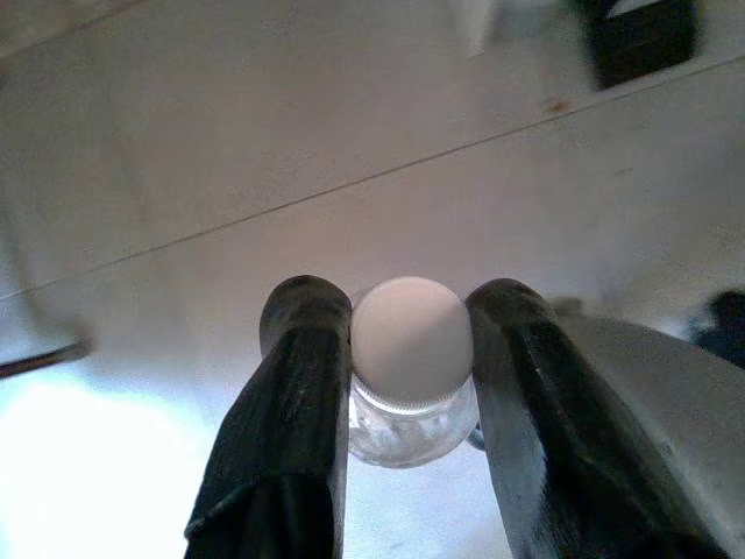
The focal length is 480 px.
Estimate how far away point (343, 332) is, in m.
0.084
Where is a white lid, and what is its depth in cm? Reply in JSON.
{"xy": [411, 362], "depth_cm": 8.9}
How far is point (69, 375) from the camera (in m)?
0.807
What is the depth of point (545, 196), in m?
0.627
